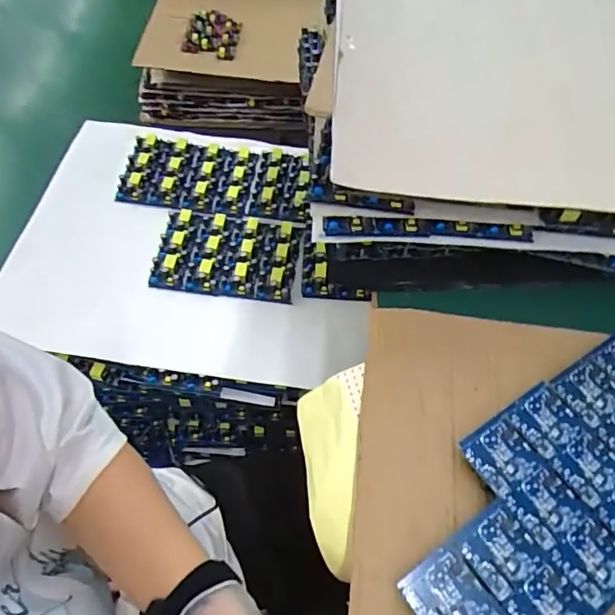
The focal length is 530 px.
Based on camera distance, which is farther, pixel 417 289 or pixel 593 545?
pixel 417 289

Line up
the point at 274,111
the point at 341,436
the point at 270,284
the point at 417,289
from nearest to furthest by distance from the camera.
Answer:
the point at 341,436
the point at 417,289
the point at 270,284
the point at 274,111

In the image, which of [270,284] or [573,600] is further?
[270,284]

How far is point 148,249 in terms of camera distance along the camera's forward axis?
0.728 meters

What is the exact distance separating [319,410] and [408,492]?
10.1cm

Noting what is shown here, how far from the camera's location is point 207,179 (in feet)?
2.607

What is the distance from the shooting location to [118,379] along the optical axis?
0.671 m

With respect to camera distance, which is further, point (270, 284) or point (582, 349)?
point (270, 284)

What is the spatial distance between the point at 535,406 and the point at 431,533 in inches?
5.07

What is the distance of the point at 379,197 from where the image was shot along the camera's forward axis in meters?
0.451

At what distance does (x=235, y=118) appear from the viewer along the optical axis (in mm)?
1312

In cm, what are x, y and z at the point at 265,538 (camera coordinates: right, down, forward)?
(-4.5, 24.3, 55.3)

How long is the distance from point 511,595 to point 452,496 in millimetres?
73

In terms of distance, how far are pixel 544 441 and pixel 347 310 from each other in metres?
0.342

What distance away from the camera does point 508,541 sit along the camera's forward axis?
1.175ft

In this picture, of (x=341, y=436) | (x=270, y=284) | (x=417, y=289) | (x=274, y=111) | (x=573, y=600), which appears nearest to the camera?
(x=573, y=600)

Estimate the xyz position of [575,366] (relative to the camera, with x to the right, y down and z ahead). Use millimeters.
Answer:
(222, 49, 435)

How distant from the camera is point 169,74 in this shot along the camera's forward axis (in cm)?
116.7

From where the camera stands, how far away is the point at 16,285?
2.404 feet

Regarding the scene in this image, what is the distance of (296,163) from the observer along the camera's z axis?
82.2cm

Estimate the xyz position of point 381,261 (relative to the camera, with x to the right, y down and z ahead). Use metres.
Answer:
(0.073, -0.045, 0.519)

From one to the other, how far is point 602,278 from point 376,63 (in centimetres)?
30.0

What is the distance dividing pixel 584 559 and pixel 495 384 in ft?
0.457
